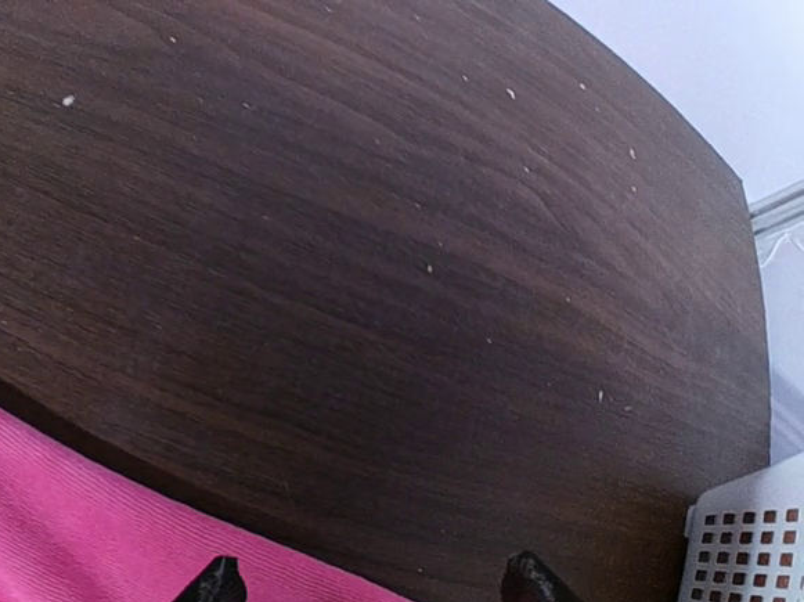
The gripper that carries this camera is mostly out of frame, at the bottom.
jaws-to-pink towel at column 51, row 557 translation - left 9.1 cm / down 1.3 cm / forward 0.4 cm
